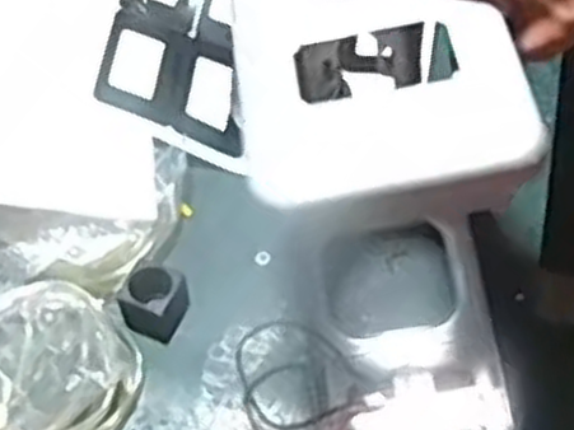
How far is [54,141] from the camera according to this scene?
838mm

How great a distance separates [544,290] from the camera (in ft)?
5.215

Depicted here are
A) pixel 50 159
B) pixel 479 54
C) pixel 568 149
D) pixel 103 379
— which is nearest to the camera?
pixel 479 54

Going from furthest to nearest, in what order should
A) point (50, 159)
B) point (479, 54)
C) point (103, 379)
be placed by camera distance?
point (50, 159) → point (103, 379) → point (479, 54)

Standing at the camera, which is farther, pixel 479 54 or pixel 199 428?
pixel 199 428

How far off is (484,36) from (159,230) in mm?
413

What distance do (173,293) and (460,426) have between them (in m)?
0.249

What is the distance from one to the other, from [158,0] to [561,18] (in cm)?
51.1

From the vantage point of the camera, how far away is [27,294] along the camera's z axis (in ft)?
2.617

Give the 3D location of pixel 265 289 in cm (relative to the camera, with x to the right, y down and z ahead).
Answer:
(-1.8, 6.2, 84.2)

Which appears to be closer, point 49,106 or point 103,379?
point 103,379

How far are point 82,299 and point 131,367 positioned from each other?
2.62 inches

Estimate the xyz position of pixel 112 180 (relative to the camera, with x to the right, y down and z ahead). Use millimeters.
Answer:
(-145, -29, 841)

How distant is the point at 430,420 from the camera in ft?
2.442

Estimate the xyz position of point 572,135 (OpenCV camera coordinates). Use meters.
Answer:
(0.481, -0.134, 1.682)

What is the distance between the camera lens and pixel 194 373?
0.809 m

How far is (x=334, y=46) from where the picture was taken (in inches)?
19.97

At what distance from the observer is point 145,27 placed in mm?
929

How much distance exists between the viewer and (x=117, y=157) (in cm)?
85.4

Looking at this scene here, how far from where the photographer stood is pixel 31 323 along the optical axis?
79.2 cm

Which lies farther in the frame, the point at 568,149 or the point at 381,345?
the point at 568,149

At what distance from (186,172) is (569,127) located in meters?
1.002

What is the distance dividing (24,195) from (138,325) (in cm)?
13.8
